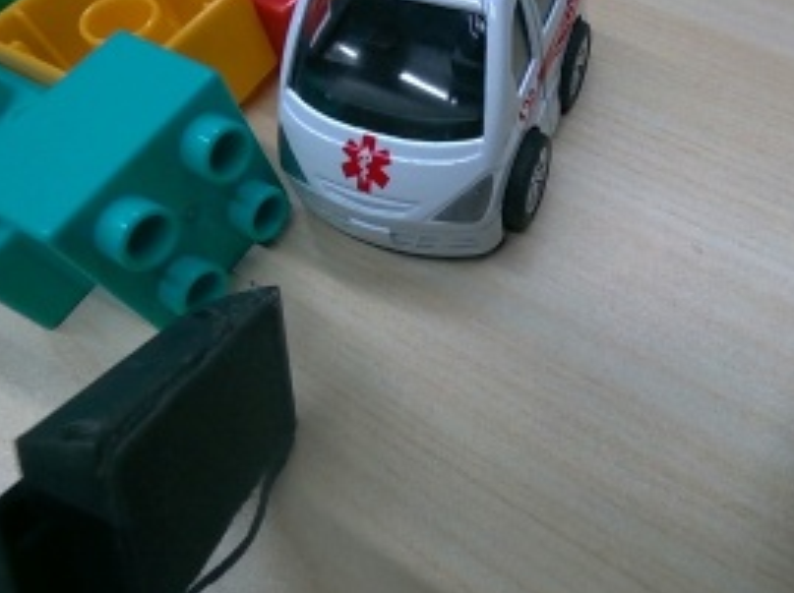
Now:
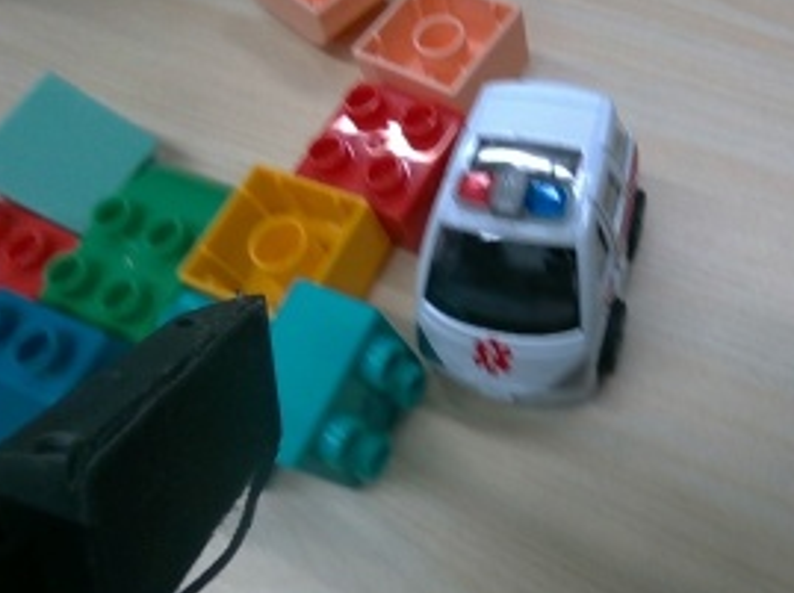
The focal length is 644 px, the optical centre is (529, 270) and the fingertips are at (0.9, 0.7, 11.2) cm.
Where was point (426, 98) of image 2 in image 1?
out of view
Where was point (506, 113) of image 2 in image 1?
out of view
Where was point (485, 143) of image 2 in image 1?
out of view
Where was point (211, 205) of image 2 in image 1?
out of view
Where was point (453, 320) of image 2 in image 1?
[322, 115]
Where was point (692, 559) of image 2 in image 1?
[594, 453]
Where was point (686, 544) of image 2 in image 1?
[588, 435]
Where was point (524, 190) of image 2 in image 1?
out of view
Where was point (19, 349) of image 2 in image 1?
out of view
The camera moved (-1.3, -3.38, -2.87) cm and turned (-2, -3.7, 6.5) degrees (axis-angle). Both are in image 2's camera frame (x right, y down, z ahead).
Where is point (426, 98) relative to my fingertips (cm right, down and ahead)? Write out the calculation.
In image 1: out of view, so can't triangulate
Depth by eye ~ 15.8 cm
Right of the camera = (x - centre x) * depth / focal length = (426 - 529) * 15.8 / 644 = -2.5 cm
Down from the camera = (y - centre y) * depth / focal length = (98 - 270) * 15.8 / 644 = -4.2 cm
From the fingertips = (right, down, depth) - fingertips = (-2.5, -4.2, 15.8) - (0.9, 0.7, 11.2) = (-3.4, -4.9, 4.6) cm
Between the fingers? no
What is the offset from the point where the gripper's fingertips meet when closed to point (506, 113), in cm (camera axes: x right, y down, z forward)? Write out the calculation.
In image 1: out of view, so can't triangulate
Depth by eye ~ 12.7 cm
Right of the camera = (x - centre x) * depth / focal length = (506 - 529) * 12.7 / 644 = -0.5 cm
Down from the camera = (y - centre y) * depth / focal length = (113 - 270) * 12.7 / 644 = -3.1 cm
From the fingertips = (right, down, depth) - fingertips = (-0.5, -3.1, 12.7) - (0.9, 0.7, 11.2) = (-1.4, -3.8, 1.5) cm
Between the fingers? no
